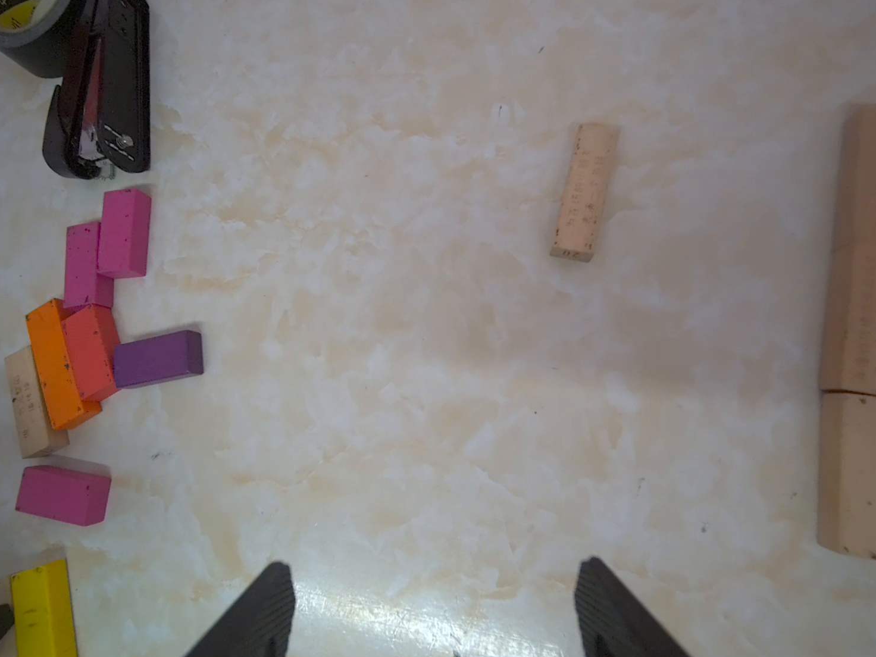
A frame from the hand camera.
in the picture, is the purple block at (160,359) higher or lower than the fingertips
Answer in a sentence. The purple block at (160,359) is higher in the picture.
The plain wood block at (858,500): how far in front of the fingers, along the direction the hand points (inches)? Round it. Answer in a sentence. The forward offset of the plain wood block at (858,500) from the gripper's fingertips along the tool axis is 4 inches.
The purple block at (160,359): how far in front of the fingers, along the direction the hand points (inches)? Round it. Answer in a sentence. The forward offset of the purple block at (160,359) from the gripper's fingertips along the tool axis is 7 inches.
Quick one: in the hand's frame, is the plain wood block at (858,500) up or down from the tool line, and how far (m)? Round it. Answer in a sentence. In the tool frame, the vertical correction needed to align with the plain wood block at (858,500) is 0.06 meters down.
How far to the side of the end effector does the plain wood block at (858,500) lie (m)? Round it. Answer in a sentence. The horizontal offset in the image from the tool tip to the plain wood block at (858,500) is 0.22 meters right.
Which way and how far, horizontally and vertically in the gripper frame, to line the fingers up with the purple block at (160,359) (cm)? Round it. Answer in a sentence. To line the gripper up with the purple block at (160,359) in its own frame, it should move 19 centimeters left and 4 centimeters down.
